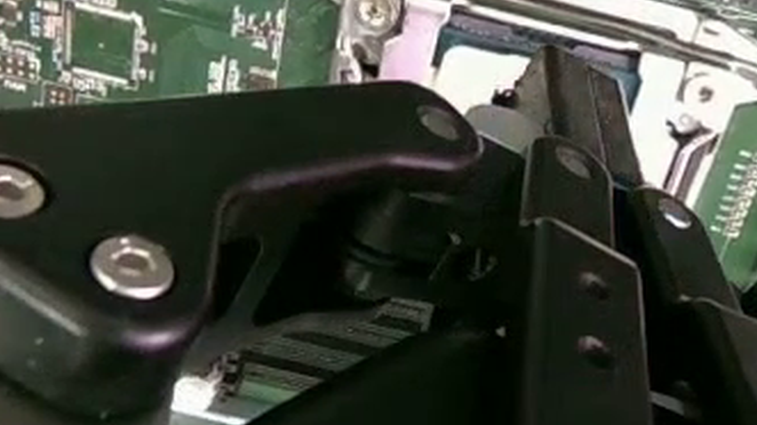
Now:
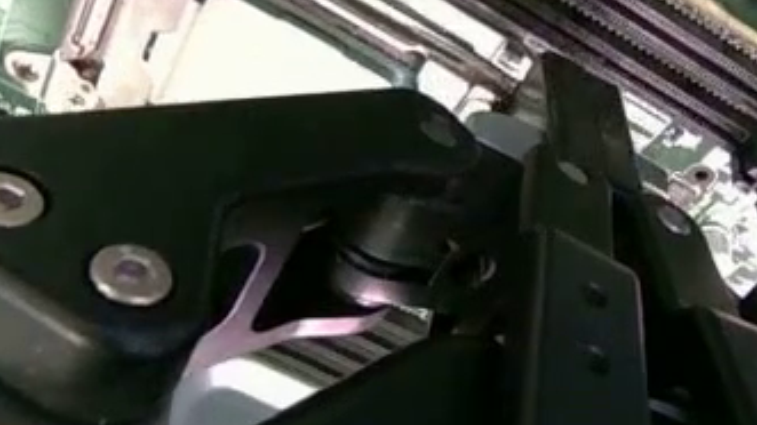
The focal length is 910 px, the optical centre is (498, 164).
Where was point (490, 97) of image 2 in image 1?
[709, 70]
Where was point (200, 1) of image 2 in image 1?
[436, 65]
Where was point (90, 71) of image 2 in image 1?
hidden
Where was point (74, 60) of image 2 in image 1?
hidden
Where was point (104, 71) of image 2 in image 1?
hidden
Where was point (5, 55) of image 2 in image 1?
hidden
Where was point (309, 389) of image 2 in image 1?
out of view
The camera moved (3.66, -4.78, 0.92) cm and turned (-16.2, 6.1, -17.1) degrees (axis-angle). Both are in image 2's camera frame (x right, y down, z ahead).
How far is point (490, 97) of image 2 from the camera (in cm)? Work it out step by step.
Same point in image 1: (709, 70)
Lens distortion: small
Without the rotation = (709, 70) rotated by (16.2, -6.1, 17.1) degrees = (678, -140)
Parallax in y = -140 - 97 = -237 px
Pixels from centre = -140 - 164 = -304 px
Depth = (focal length * move down - pixels from centre * move ahead) / parallax = (910 * (-4.78) - (-304) * 0.92) / (-237) = (-4349.8 - (-279.68)) / (-237) = -4070.12 / (-237) = 17.2 cm
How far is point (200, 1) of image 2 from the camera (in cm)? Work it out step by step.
Same point in image 1: (436, 65)
Lens distortion: small
Without the rotation = (436, 65) rotated by (16.2, -6.1, 17.1) degrees = (405, -241)
Parallax in y = -241 - 1 = -242 px
Pixels from centre = -241 - 164 = -405 px
Depth = (focal length * move down - pixels from centre * move ahead) / parallax = (910 * (-4.78) - (-405) * 0.92) / (-242) = (-4349.8 - (-372.6)) / (-242) = -3977.2 / (-242) = 16.4 cm
